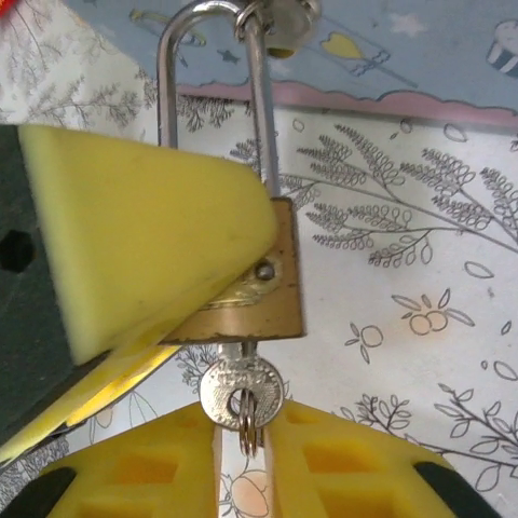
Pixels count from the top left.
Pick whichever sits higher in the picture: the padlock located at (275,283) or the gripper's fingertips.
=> The padlock located at (275,283).
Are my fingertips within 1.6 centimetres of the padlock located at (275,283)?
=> No.
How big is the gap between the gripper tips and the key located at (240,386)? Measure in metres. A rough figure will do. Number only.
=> 0.02
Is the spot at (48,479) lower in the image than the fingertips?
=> Yes.
